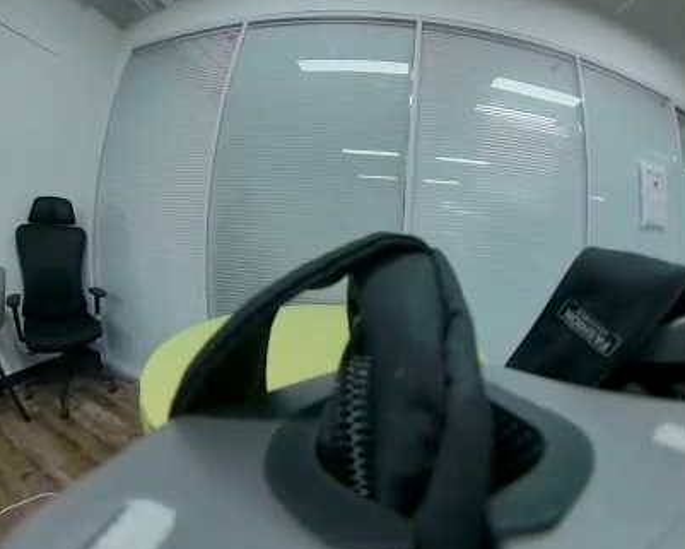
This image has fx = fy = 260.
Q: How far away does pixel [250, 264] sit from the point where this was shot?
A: Estimated at 142 centimetres.
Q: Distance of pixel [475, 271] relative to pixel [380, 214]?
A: Close to 59 centimetres.
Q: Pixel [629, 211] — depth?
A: The depth is 99 centimetres.
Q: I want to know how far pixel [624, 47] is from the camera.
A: I'd say 72 centimetres.
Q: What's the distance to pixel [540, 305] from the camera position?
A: Estimated at 120 centimetres.
